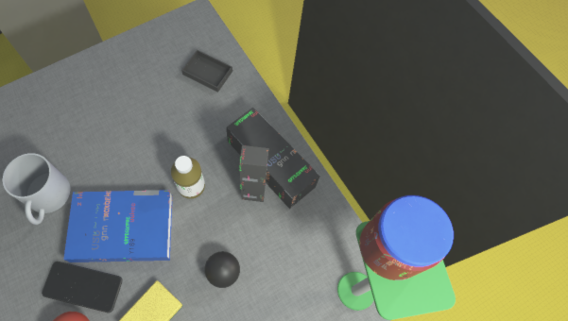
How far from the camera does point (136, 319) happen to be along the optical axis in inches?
31.62

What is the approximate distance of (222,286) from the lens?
0.821m

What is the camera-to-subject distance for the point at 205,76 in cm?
103.5

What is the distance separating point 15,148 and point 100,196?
0.247 metres

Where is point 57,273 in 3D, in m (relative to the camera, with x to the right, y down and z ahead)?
(-0.437, 0.218, 0.838)

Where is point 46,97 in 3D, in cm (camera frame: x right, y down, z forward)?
(-54.4, -14.4, 99.0)

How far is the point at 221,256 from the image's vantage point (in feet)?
2.702

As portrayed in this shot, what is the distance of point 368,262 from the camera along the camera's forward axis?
588 millimetres

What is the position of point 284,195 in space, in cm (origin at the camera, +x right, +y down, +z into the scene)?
(-0.2, 7.0, 90.0)

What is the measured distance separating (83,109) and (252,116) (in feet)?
1.290

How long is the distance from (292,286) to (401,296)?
31.9 cm

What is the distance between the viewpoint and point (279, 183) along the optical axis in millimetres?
876

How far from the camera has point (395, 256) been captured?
1.679ft

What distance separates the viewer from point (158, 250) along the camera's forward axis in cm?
84.5

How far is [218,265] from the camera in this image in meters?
0.811
